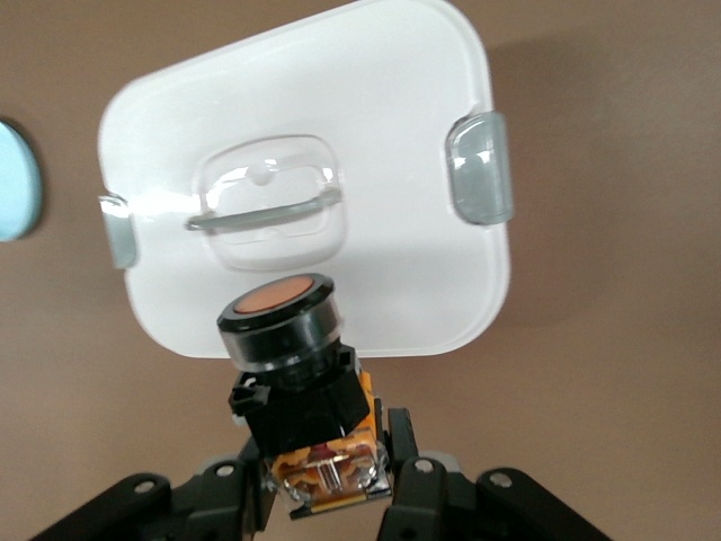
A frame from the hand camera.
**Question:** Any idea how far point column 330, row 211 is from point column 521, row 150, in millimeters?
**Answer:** 200

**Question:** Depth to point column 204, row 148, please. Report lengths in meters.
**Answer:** 0.336

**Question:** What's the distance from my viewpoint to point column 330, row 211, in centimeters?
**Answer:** 30.7

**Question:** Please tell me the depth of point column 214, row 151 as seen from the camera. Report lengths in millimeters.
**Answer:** 334

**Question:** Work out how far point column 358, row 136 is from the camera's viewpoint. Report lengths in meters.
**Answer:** 0.290

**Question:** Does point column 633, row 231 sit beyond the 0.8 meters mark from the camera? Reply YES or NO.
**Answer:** NO

